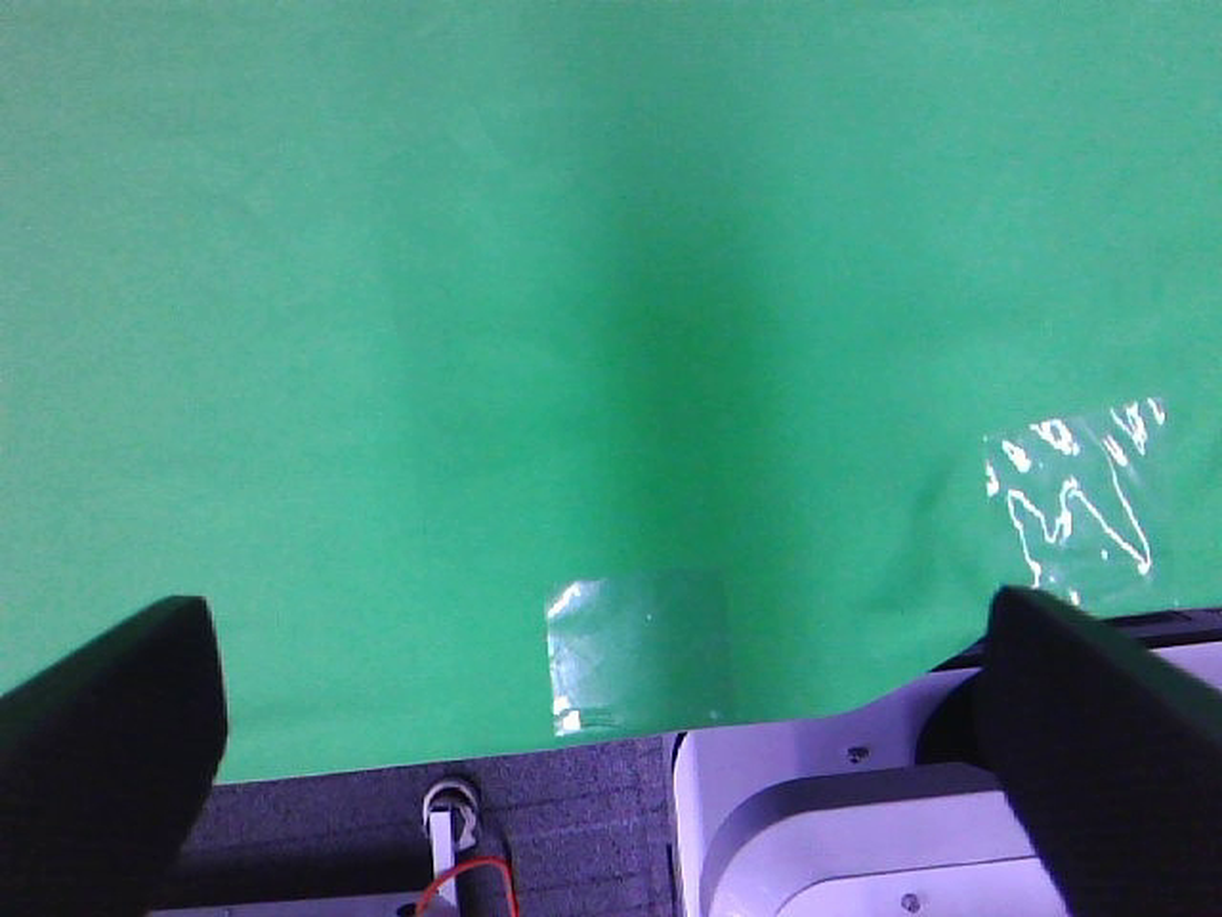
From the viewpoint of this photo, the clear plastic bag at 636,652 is 13 in away.
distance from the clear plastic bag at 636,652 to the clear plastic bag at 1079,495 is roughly 6 in
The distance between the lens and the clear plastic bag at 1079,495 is 13 in.
